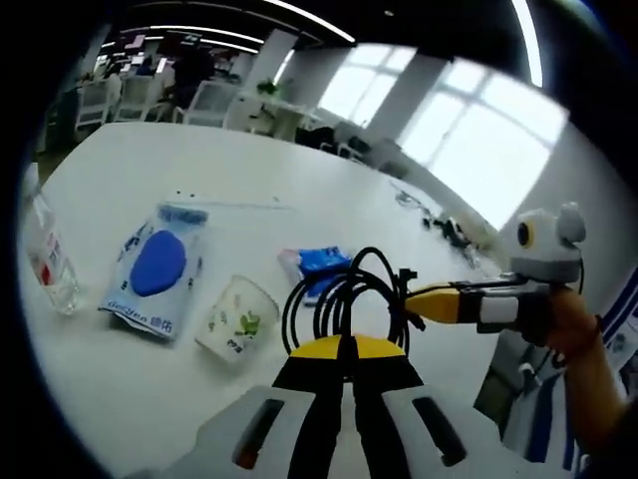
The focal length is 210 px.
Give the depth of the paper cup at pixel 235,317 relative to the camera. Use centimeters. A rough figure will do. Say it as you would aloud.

Seventeen centimetres.

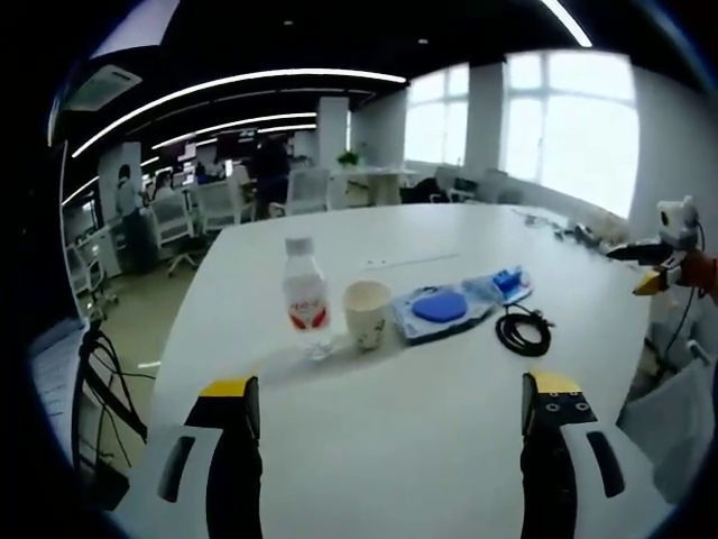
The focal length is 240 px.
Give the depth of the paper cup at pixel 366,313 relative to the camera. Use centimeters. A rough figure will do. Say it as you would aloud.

Thirty centimetres.

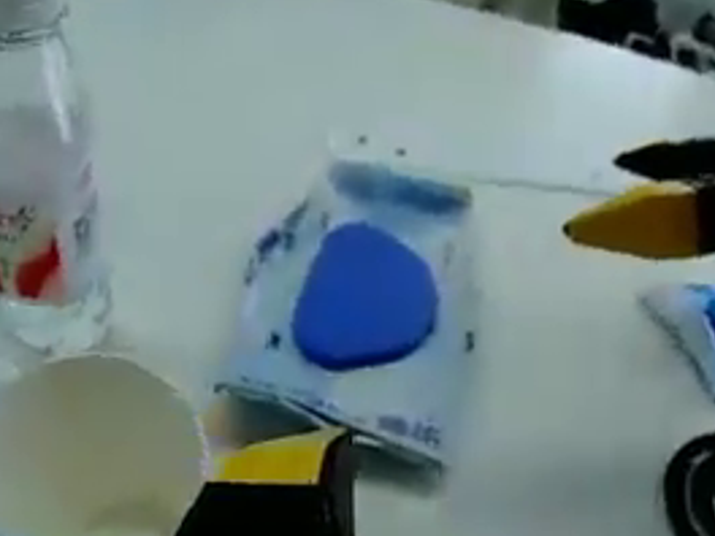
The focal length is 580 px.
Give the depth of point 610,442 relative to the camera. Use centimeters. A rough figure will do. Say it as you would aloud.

Twenty-seven centimetres.

